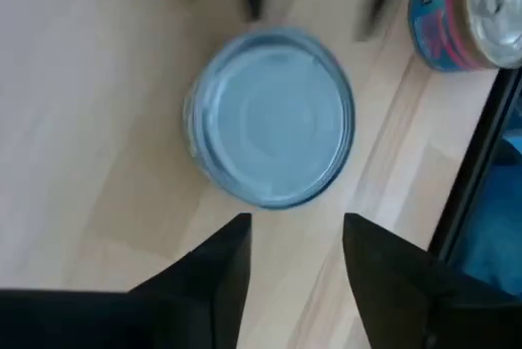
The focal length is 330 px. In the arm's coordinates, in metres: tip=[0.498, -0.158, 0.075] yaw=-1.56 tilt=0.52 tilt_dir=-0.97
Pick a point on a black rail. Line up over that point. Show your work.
Black rail: pixel (474, 158)
Spot straight below the gripper: (222, 198)
Gap right in the picture: about 0.207 m
Gap up in the picture: about 0.018 m
Picture right, in the arm's axes = (cos(yaw), sin(yaw)) = (cos(-1.56), sin(-1.56)) = (0.011, -1.000)
Picture up, in the arm's axes = (-sin(yaw), cos(yaw)) = (1.000, 0.011)
Move = gap right * picture right + gap up * picture up = 0.207 * (0.011, -1.000) + 0.018 * (1.000, 0.011) = (0.020, -0.207) m
Target = tip + move = (0.498, -0.158) + (0.020, -0.207) = (0.518, -0.365) m
Length of the move = sqrt(0.020^2 + (-0.207)^2) = 0.208 m
Lined up already (within 0.02 m)? 0.208 >= 0.02, so no
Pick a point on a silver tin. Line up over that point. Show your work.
Silver tin: pixel (271, 116)
Spot straight below the gripper: (222, 198)
Gap right in the picture: about 0.011 m
Gap up in the picture: about 0.040 m
Picture right, in the arm's axes = (cos(yaw), sin(yaw)) = (cos(-1.56), sin(-1.56)) = (0.011, -1.000)
Picture up, in the arm's axes = (-sin(yaw), cos(yaw)) = (1.000, 0.011)
Move = gap right * picture right + gap up * picture up = 0.011 * (0.011, -1.000) + 0.040 * (1.000, 0.011) = (0.040, -0.011) m
Target = tip + move = (0.498, -0.158) + (0.040, -0.011) = (0.538, -0.169) m
Length of the move = sqrt(0.040^2 + (-0.011)^2) = 0.041 m
Lined up already (within 0.02 m)? 0.041 >= 0.02, so no
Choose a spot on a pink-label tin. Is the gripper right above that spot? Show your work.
Pink-label tin: pixel (479, 25)
Spot straight below the gripper: (222, 198)
Gap right in the picture: about 0.143 m
Gap up in the picture: about 0.097 m
Picture right, in the arm's axes = (cos(yaw), sin(yaw)) = (cos(-1.56), sin(-1.56)) = (0.011, -1.000)
Picture up, in the arm's axes = (-sin(yaw), cos(yaw)) = (1.000, 0.011)
Move = gap right * picture right + gap up * picture up = 0.143 * (0.011, -1.000) + 0.097 * (1.000, 0.011) = (0.099, -0.142) m
Target = tip + move = (0.498, -0.158) + (0.099, -0.142) = (0.597, -0.300) m
Length of the move = sqrt(0.099^2 + (-0.142)^2) = 0.173 m
Lined up (within 0.02 m)? 0.173 >= 0.02, so no
